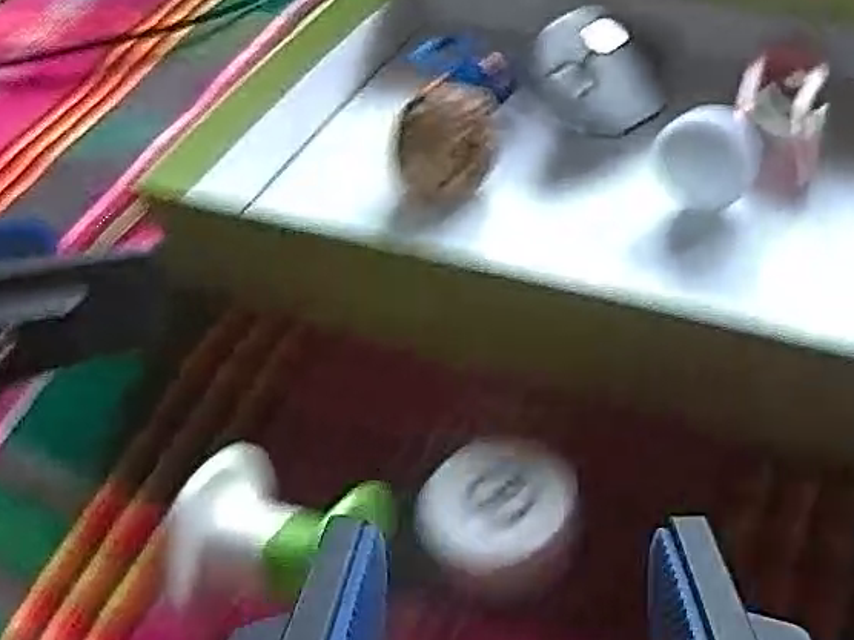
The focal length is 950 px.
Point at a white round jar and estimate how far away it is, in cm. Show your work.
Position in the image: (498, 510)
Edge pixels: (413, 519), (581, 519)
Size in the image = 581 − 413 = 168 px
True size ≈ 3.0 cm
Distance from the camera = focal length × true size ÷ size in the image = 950 × 3.0 ÷ 168 = 17.0 cm
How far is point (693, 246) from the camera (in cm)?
23.4
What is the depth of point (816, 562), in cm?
17.0
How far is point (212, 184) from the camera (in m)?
0.24
